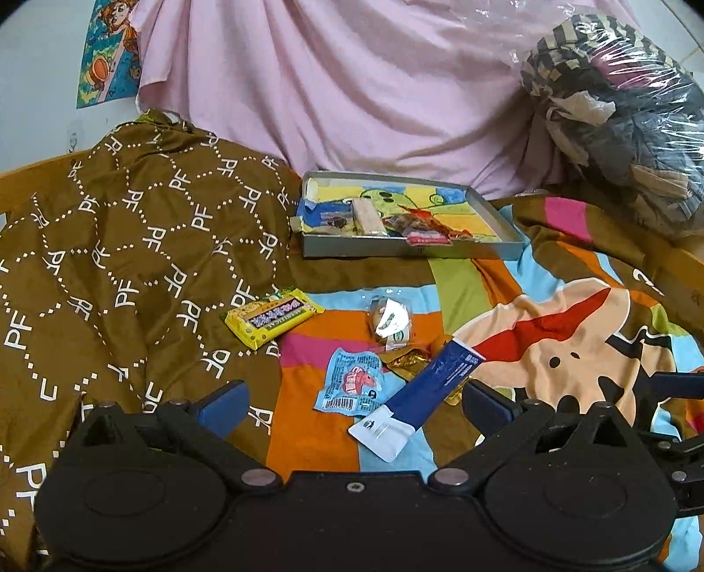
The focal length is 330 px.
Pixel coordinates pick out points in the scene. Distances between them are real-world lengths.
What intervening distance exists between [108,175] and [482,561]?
0.482 meters

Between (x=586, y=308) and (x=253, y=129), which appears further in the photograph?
(x=253, y=129)

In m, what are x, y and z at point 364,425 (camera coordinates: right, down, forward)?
(0.008, 0.101, 0.258)

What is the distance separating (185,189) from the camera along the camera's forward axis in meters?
0.376

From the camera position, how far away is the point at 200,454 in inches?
2.62

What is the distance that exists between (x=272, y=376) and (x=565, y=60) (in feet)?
2.139

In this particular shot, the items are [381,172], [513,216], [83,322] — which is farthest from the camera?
[381,172]

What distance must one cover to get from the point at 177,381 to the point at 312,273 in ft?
0.805

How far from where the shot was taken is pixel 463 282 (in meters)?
0.431

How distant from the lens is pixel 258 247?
397 mm

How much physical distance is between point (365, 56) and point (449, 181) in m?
0.321

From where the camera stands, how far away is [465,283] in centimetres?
43.1

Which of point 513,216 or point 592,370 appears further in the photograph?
point 513,216

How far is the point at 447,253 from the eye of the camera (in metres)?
0.465

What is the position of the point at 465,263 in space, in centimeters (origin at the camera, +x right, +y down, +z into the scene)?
(16.2, -5.8, 46.6)

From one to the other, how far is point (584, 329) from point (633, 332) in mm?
72

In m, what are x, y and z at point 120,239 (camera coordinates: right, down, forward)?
(-0.275, -0.074, 0.309)

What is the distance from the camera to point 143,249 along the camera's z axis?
321 millimetres

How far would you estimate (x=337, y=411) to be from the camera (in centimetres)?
27.5

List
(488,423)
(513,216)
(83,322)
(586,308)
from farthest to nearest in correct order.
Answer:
(513,216)
(586,308)
(83,322)
(488,423)

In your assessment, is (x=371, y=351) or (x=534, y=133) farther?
(x=534, y=133)

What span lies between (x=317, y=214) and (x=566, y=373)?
1.431 ft

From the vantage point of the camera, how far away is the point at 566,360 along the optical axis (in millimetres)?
317
